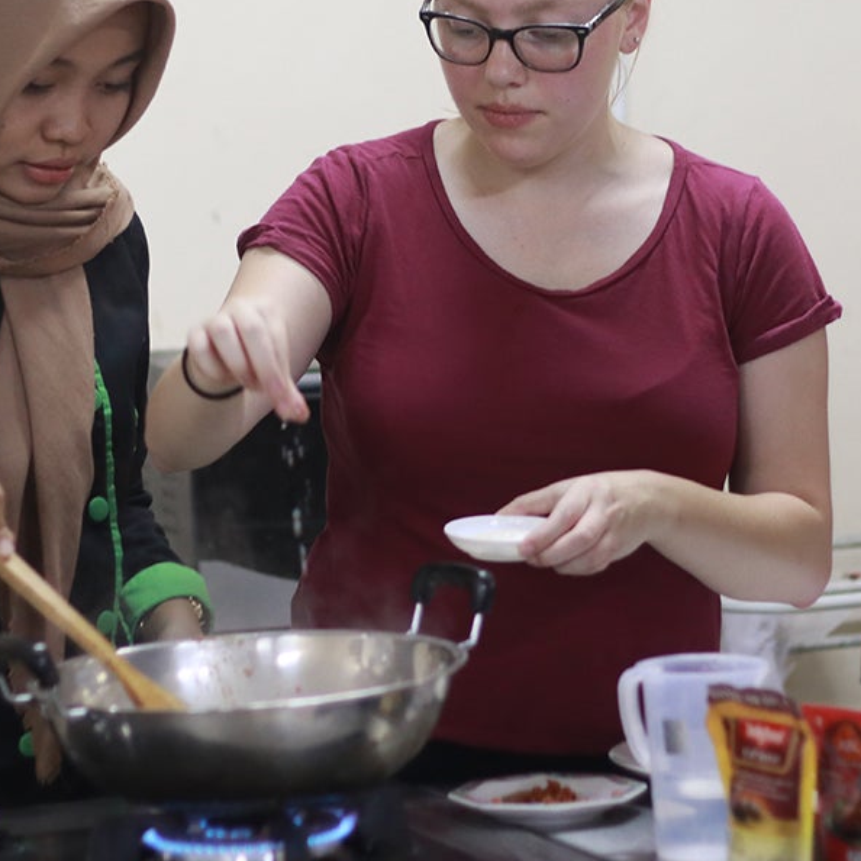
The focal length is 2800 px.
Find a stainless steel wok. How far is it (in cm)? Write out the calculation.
Location: (254, 703)
Edge pixels: (7, 700), (463, 663)
Size in pixels = √((463 - 7)² + (700 - 663)²) = 457 px
Real size ≈ 31.2 cm
Distance = focal length · real size / size in pixels = 2800 · 31.2 / 457 = 191.2 cm
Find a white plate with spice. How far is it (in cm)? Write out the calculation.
Location: (548, 797)
Edge pixels: (448, 797), (644, 795)
Size in pixels = √((644 - 448)² + (797 - 795)²) = 196 px
Real size ≈ 15.1 cm
Distance = focal length · real size / size in pixels = 2800 · 15.1 / 196 = 215.7 cm
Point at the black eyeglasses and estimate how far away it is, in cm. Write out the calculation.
Location: (521, 38)
Edge pixels: (428, 38), (626, 2)
Size in pixels = √((626 - 428)² + (38 - 2)²) = 201 px
Real size ≈ 17.3 cm
Distance = focal length · real size / size in pixels = 2800 · 17.3 / 201 = 241.0 cm
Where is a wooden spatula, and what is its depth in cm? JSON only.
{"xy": [68, 619], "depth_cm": 197.9}
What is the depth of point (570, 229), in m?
2.487
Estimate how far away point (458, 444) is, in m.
2.409
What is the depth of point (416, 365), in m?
2.424
